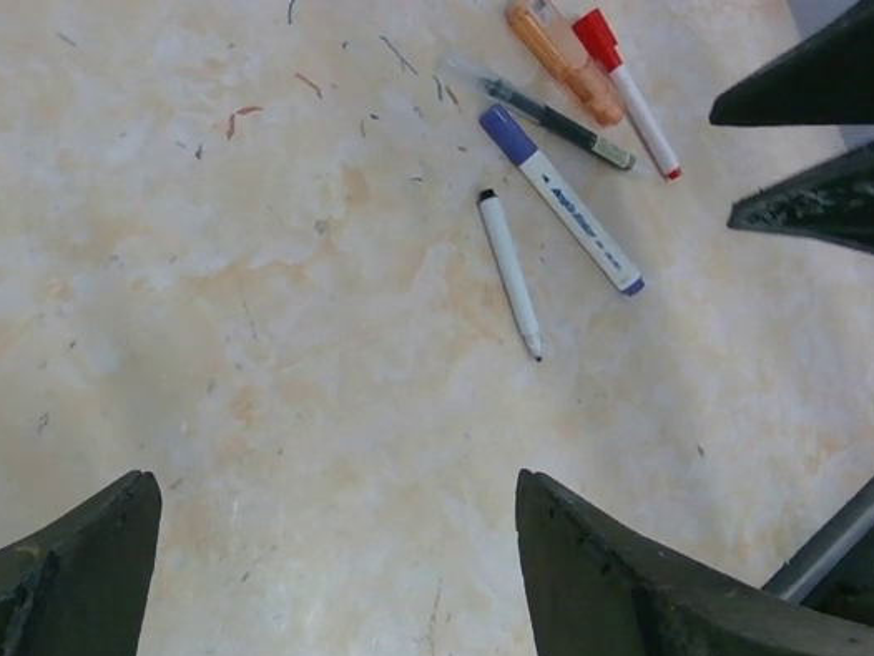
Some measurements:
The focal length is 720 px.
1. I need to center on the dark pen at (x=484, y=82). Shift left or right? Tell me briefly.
Looks like right.
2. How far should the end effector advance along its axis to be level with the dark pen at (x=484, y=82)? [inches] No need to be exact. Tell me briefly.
About 11 in.
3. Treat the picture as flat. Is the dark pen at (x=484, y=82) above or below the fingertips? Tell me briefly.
In the picture, the dark pen at (x=484, y=82) is above the fingertips.
